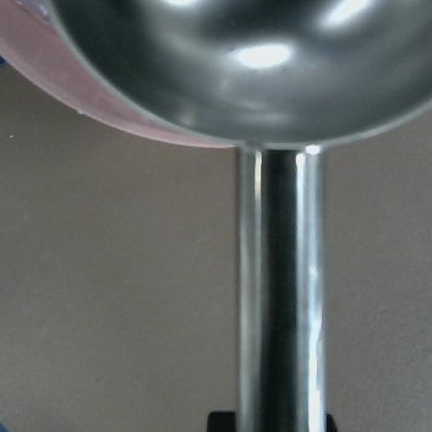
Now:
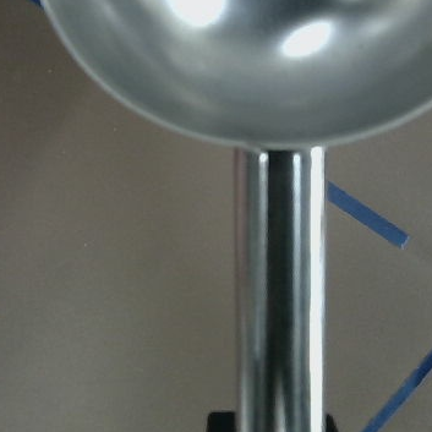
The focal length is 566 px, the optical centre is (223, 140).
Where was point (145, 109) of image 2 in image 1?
moved
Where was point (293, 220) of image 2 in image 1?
moved
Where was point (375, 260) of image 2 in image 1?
out of view
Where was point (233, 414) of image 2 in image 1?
on the gripper
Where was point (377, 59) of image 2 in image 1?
moved
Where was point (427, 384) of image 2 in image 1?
out of view
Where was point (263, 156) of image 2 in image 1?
moved
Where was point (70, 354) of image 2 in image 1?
[405, 294]
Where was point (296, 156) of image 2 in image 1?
moved
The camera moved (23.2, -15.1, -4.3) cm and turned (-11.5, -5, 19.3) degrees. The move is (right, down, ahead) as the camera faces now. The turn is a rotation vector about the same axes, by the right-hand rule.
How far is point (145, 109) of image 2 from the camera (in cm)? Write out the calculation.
In image 1: it moved, so can't triangulate
Estimated depth ≈ 11.7 cm
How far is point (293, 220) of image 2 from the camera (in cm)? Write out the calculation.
In image 1: it moved, so can't triangulate
Estimated depth ≈ 10.5 cm
